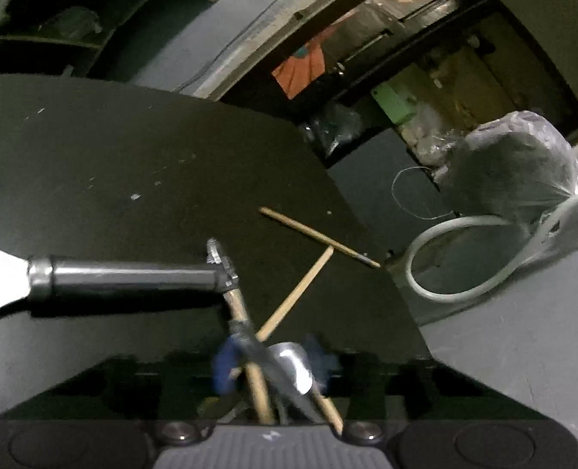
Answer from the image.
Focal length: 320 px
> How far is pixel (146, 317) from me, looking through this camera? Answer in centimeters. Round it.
It's about 13 centimeters away.
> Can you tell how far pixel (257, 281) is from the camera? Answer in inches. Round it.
I'd estimate 8 inches.
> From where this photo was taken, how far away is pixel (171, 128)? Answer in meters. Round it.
Its depth is about 0.22 meters.
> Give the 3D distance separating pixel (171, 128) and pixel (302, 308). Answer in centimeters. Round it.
It's about 17 centimeters.
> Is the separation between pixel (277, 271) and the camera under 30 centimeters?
Yes.
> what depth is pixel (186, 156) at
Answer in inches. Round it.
Around 9 inches.
